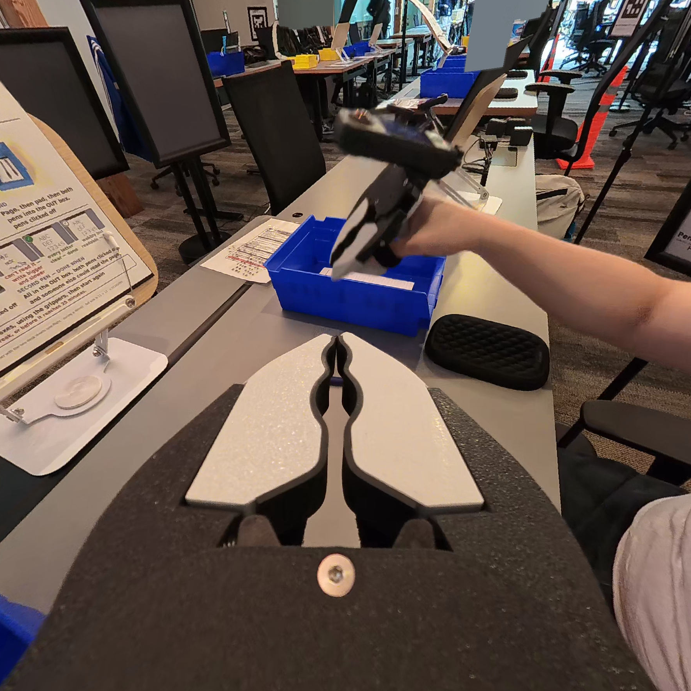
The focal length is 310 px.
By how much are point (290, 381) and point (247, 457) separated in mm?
30

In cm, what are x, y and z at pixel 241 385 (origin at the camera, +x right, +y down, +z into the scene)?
(-3.2, 1.2, 9.4)

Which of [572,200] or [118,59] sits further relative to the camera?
[572,200]

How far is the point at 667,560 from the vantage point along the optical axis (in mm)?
337

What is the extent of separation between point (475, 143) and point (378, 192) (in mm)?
1412

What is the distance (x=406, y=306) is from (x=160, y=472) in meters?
0.462

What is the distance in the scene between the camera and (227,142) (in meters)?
0.951

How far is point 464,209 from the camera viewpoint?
35.0cm

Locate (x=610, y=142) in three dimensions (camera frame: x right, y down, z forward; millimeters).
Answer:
(2806, -2143, 3458)

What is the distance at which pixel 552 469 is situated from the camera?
38.1cm

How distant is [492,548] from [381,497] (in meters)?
0.022

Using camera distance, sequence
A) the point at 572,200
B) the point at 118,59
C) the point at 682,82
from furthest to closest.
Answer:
1. the point at 682,82
2. the point at 572,200
3. the point at 118,59

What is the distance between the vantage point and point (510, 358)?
0.483 m

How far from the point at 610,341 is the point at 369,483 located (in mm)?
500

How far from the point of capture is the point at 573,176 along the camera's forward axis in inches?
114.20

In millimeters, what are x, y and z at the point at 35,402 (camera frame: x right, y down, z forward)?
(-469, 88, 460)

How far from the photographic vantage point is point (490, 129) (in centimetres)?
147.3

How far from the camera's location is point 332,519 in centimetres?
34.5

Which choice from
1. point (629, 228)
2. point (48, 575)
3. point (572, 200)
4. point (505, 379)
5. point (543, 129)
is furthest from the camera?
point (629, 228)

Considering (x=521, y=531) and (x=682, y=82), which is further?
(x=682, y=82)

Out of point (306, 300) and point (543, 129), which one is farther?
point (543, 129)

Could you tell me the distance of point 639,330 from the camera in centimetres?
39.3
